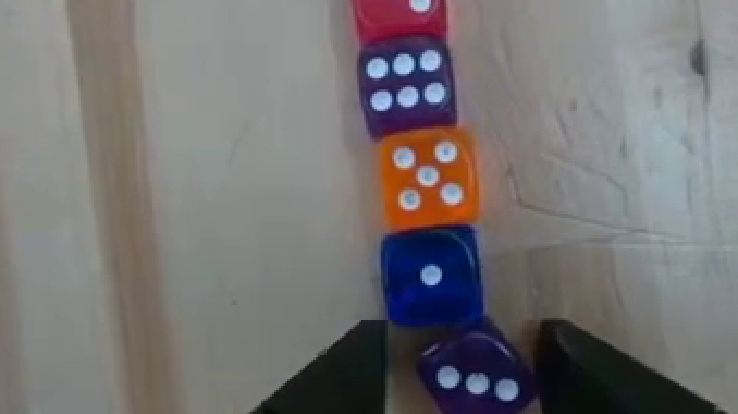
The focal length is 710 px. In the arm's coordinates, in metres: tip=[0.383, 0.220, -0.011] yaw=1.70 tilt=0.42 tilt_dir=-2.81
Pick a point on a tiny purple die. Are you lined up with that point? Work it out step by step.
Tiny purple die: at (475, 384)
Going straight down, the gripper lands at: (468, 346)
Offset right in the picture ≈ 0.001 m
Offset up in the picture ≈ -0.005 m
Picture right, in the arm's axes = (cos(yaw), sin(yaw)) = (cos(1.70), sin(1.70)) = (-0.129, 0.992)
Picture up, in the arm's axes = (-sin(yaw), cos(yaw)) = (-0.992, -0.129)
Move = offset right × picture right + offset up × picture up = 0.001 × (-0.129, 0.992) + (-0.005) × (-0.992, -0.129) = (0.005, 0.002) m
Goal = tip + move = (0.383, 0.220) + (0.005, 0.002) = (0.388, 0.222) m
Length of the move = √(0.005² + 0.002²) = 0.005 m
Lined up (within 0.02 m)? 0.005 < 0.02, so yes
